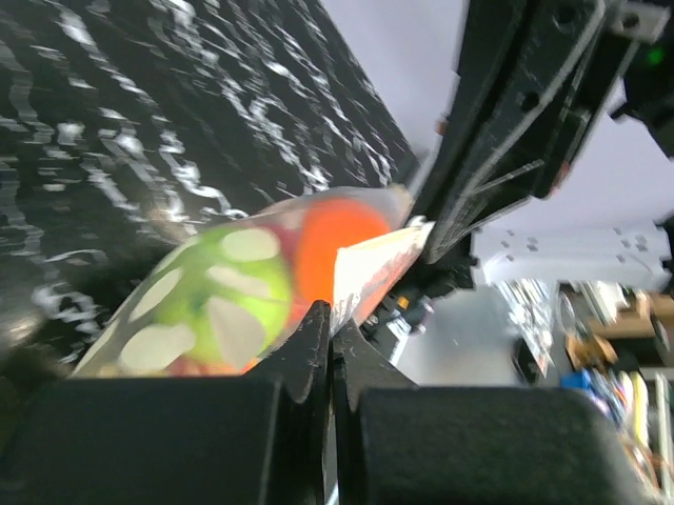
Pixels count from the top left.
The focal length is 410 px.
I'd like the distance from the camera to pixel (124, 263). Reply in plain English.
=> Estimated at 36.4 cm.
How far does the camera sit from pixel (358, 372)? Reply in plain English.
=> Approximately 8.3 cm.
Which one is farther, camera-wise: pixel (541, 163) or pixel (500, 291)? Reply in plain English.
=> Pixel (500, 291) is further.
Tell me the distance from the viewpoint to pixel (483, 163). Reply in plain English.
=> Roughly 18.4 cm.
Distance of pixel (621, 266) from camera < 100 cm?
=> Yes
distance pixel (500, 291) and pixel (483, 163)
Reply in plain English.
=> 76.0 cm
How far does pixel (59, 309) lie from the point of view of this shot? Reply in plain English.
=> Close to 32.3 cm.
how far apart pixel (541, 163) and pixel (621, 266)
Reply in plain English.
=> They're about 30.4 cm apart.
